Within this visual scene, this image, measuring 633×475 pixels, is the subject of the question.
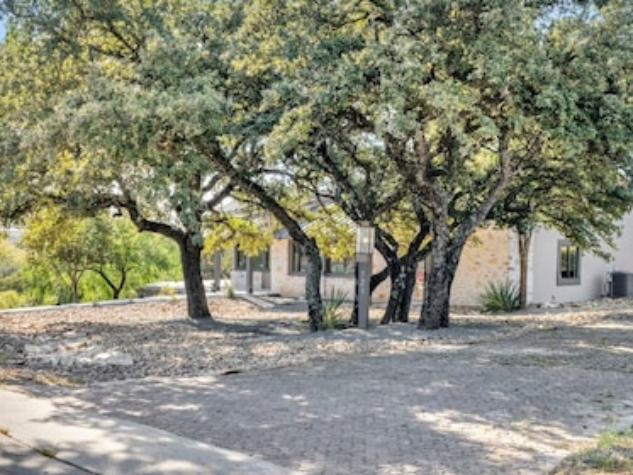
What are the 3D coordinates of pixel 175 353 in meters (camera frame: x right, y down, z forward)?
(-2.39, 1.98, 12.90)

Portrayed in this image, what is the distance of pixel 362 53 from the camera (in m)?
12.5

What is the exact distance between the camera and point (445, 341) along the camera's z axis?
13671 mm

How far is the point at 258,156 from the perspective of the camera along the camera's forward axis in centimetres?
1539

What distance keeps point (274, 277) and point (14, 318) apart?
37.2 feet

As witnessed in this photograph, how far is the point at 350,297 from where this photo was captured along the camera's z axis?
1046 inches

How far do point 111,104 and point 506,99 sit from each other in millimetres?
6737

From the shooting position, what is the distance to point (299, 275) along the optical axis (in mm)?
29206

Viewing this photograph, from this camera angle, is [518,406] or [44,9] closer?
[518,406]

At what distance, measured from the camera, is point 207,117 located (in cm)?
1251

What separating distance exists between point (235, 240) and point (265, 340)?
24.8 feet

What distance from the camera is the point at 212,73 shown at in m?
13.0

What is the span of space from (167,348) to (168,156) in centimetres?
347

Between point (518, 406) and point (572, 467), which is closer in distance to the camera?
point (572, 467)

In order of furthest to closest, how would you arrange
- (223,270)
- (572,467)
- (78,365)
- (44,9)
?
(223,270) → (44,9) → (78,365) → (572,467)

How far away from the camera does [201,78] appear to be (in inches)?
495

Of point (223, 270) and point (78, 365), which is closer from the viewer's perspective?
point (78, 365)

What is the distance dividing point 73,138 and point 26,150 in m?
2.18

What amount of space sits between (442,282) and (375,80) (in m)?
4.93

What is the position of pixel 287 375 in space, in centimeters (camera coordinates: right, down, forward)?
(-37, 179, 976)

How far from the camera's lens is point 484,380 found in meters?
9.08

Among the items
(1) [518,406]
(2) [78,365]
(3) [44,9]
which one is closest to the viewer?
(1) [518,406]

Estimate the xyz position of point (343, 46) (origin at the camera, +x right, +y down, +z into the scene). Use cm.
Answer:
(48, -334, 1327)
